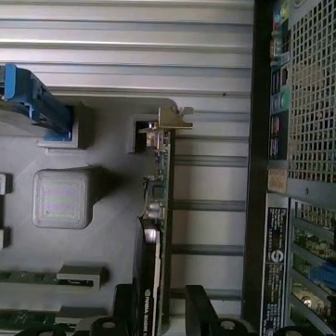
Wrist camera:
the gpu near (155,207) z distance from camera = 25.2 centimetres.
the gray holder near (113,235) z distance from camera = 31.8 centimetres.
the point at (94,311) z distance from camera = 30.8 centimetres.
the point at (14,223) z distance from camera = 30.9 centimetres.
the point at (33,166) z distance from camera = 31.1 centimetres.
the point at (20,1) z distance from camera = 31.3 centimetres.
